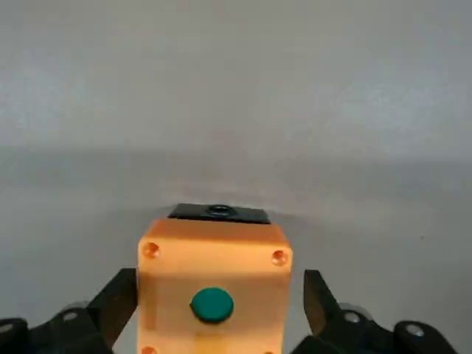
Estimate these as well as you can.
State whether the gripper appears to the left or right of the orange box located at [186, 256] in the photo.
Right

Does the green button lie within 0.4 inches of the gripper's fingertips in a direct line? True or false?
False

